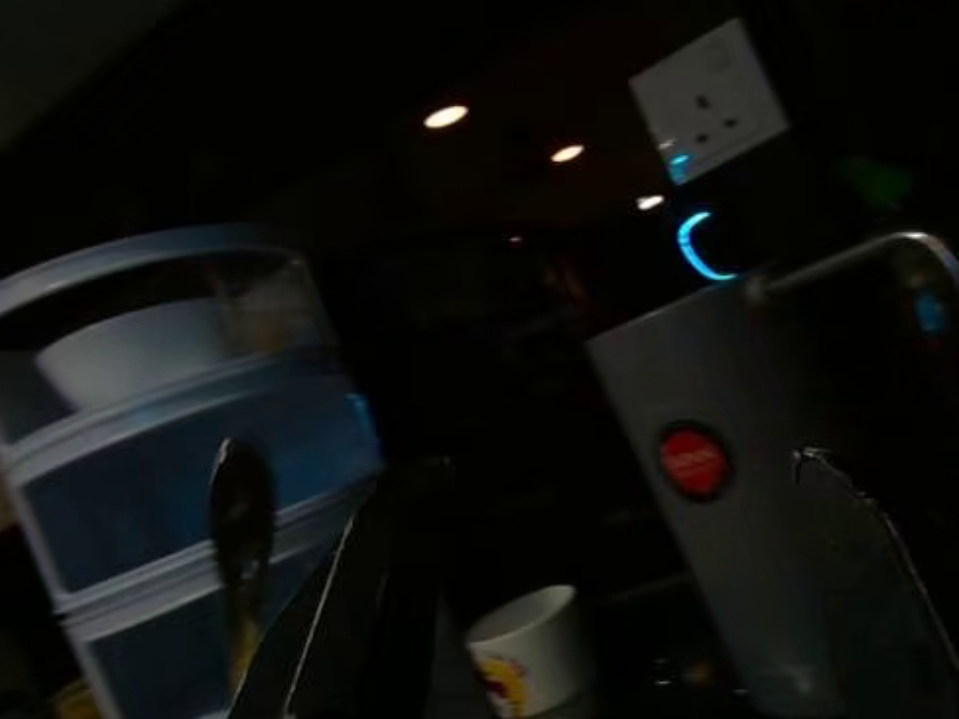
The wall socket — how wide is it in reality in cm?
approximately 8.8 cm
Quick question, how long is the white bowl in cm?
approximately 12.3 cm
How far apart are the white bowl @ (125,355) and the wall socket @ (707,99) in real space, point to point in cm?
approximately 44.4 cm
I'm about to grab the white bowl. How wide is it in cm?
approximately 5.2 cm
